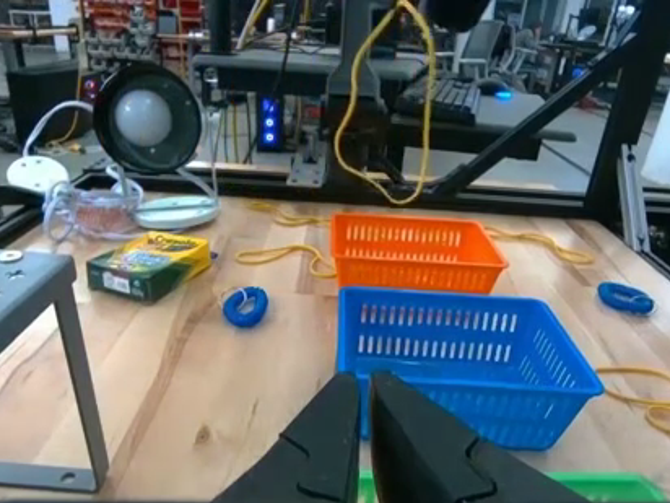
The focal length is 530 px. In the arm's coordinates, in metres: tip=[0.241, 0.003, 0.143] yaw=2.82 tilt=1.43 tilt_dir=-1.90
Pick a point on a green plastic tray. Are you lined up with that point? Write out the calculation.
Green plastic tray: pixel (613, 487)
Going straight down, the gripper lands: below the picture
Gap right in the picture: about 0.129 m
Gap up in the picture: about 0.081 m
Picture right, in the arm's axes = (cos(yaw), sin(yaw)) = (cos(2.82), sin(2.82)) = (-0.949, 0.316)
Picture up, in the arm's axes = (-sin(yaw), cos(yaw)) = (-0.316, -0.949)
Move = gap right * picture right + gap up * picture up = 0.129 * (-0.949, 0.316) + 0.081 * (-0.316, -0.949) = (-0.148, -0.036) m
New position = tip + move = (0.241, 0.003) + (-0.148, -0.036) = (0.093, -0.033) m
Length of the move = sqrt((-0.148)^2 + (-0.036)^2) = 0.152 m
Lined up (within 0.02 m)? 0.152 >= 0.02, so no
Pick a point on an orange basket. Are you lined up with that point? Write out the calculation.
Orange basket: pixel (382, 266)
Going straight down, the gripper lands: below the picture
Gap right in the picture: about 0.052 m
Gap up in the picture: about 0.337 m
Picture right, in the arm's axes = (cos(yaw), sin(yaw)) = (cos(2.82), sin(2.82)) = (-0.949, 0.316)
Picture up, in the arm's axes = (-sin(yaw), cos(yaw)) = (-0.316, -0.949)
Move = gap right * picture right + gap up * picture up = 0.052 * (-0.949, 0.316) + 0.337 * (-0.316, -0.949) = (-0.156, -0.303) m
New position = tip + move = (0.241, 0.003) + (-0.156, -0.303) = (0.085, -0.300) m
Length of the move = sqrt((-0.156)^2 + (-0.303)^2) = 0.341 m
Lined up (within 0.02 m)? 0.341 >= 0.02, so no
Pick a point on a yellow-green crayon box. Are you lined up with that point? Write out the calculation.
Yellow-green crayon box: pixel (140, 271)
Going straight down, the gripper lands: below the picture
Gap right in the picture: about -0.161 m
Gap up in the picture: about 0.332 m
Picture right, in the arm's axes = (cos(yaw), sin(yaw)) = (cos(2.82), sin(2.82)) = (-0.949, 0.316)
Picture up, in the arm's axes = (-sin(yaw), cos(yaw)) = (-0.316, -0.949)
Move = gap right * picture right + gap up * picture up = -0.161 * (-0.949, 0.316) + 0.332 * (-0.316, -0.949) = (0.048, -0.366) m
New position = tip + move = (0.241, 0.003) + (0.048, -0.366) = (0.289, -0.363) m
Length of the move = sqrt(0.048^2 + (-0.366)^2) = 0.369 m
Lined up (within 0.02 m)? 0.369 >= 0.02, so no
